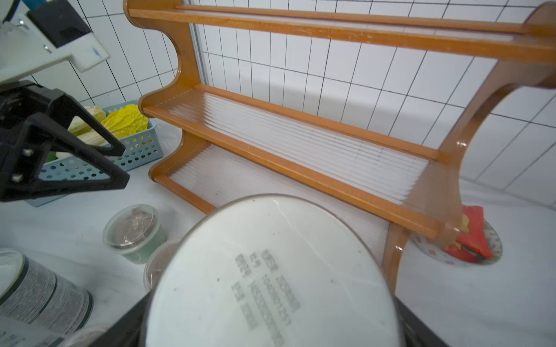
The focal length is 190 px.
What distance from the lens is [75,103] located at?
0.636 feet

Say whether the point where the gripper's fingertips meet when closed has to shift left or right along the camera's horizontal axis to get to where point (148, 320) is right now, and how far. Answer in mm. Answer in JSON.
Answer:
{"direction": "left", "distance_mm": 37}

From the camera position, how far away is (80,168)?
0.421 m

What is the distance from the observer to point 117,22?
0.554 metres

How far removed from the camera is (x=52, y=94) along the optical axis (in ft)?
0.587

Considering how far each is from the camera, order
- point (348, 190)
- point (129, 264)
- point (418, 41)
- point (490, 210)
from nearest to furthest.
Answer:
point (418, 41)
point (348, 190)
point (129, 264)
point (490, 210)

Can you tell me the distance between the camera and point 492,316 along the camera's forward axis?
0.275 m

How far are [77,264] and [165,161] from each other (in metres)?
0.229

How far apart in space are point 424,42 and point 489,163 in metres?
0.495

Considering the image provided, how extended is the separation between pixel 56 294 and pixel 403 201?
0.431 metres

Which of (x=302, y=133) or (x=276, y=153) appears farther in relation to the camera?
(x=302, y=133)

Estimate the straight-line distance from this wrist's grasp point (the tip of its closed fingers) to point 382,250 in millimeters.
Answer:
325

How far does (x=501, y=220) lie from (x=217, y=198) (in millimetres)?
576

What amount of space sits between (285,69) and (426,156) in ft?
1.572

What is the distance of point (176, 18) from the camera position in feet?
0.850

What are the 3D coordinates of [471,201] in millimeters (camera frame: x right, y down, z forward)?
(432, 56, 416)

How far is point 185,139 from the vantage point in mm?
491

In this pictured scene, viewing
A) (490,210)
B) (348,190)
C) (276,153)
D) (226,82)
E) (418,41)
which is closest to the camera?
(418,41)

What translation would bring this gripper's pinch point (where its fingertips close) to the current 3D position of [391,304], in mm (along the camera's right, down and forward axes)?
(42, -8, -27)

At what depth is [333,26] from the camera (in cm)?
17.1

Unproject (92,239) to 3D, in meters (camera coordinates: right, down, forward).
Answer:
(-0.330, 0.115, 0.360)

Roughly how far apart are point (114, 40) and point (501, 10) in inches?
34.86

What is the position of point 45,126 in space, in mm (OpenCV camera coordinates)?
(-180, -35, 155)

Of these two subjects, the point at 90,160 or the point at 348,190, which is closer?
the point at 90,160

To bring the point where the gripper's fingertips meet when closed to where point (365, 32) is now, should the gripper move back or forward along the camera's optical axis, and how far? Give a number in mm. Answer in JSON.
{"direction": "forward", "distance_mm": 60}

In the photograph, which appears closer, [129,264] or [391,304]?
[391,304]

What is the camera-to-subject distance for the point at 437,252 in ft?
0.962
